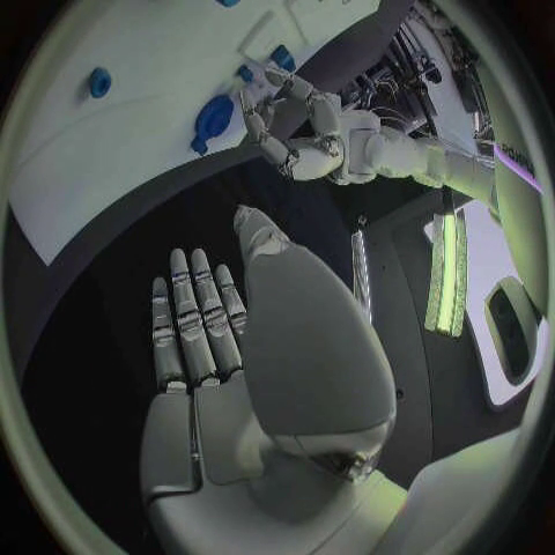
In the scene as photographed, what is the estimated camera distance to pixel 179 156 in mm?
182

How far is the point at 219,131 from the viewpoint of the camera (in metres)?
0.181

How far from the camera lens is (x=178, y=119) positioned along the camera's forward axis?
125 mm

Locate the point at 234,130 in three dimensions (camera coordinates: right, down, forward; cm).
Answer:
(-7.6, -22.4, 24.4)

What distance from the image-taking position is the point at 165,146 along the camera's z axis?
0.142m

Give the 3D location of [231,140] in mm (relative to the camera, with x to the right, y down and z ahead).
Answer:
(-88, -227, 273)

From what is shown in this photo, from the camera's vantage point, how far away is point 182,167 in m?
0.230

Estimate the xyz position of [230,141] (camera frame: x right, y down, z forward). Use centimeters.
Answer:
(-9.0, -22.5, 27.3)

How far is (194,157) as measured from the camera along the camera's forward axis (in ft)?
0.715

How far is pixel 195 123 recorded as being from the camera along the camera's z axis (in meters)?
0.153

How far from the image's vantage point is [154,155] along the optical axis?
136mm

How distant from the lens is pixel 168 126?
0.121 meters
